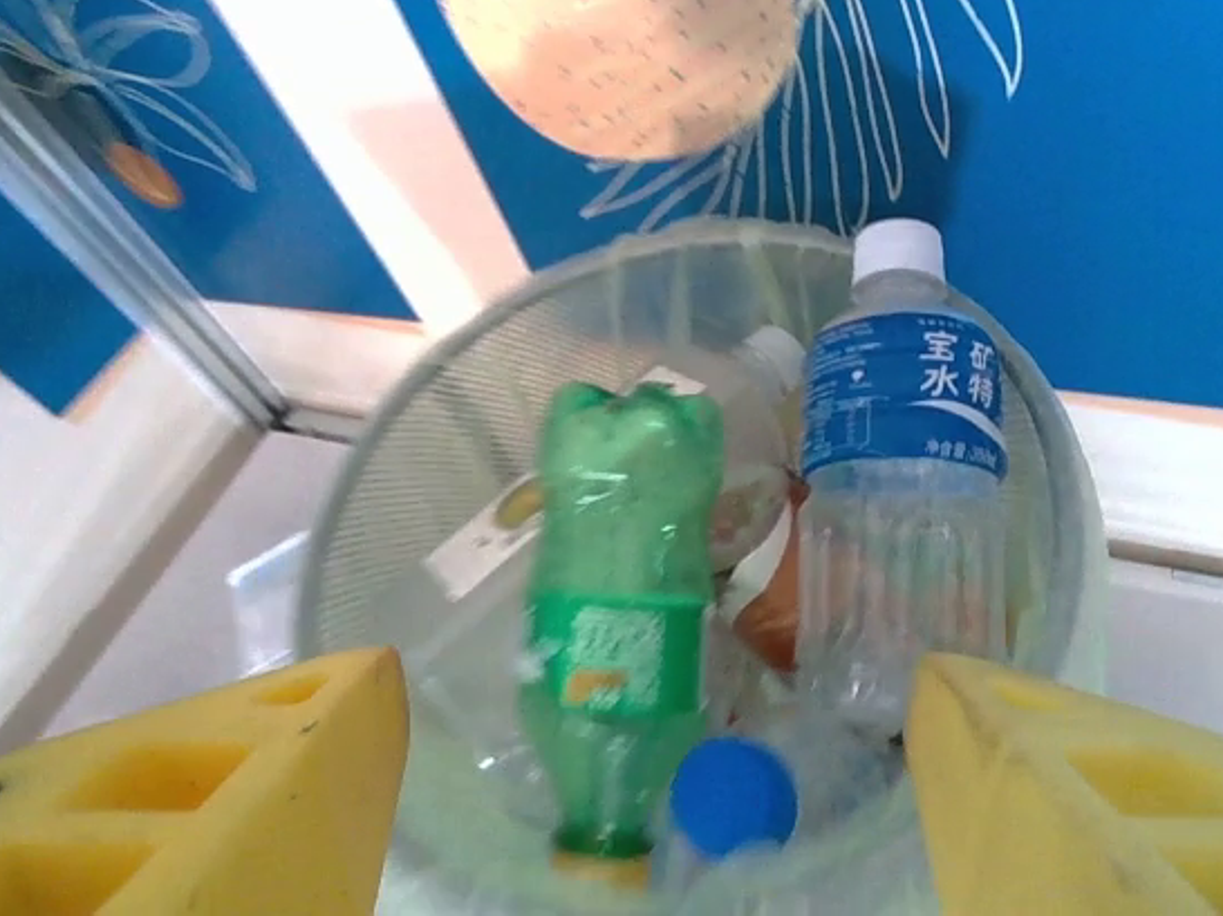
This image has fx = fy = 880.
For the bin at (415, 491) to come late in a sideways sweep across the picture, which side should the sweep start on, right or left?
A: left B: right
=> B: right
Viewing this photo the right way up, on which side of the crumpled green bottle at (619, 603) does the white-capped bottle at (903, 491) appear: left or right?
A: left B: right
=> B: right
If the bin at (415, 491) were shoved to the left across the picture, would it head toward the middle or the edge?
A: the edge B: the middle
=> A: the edge
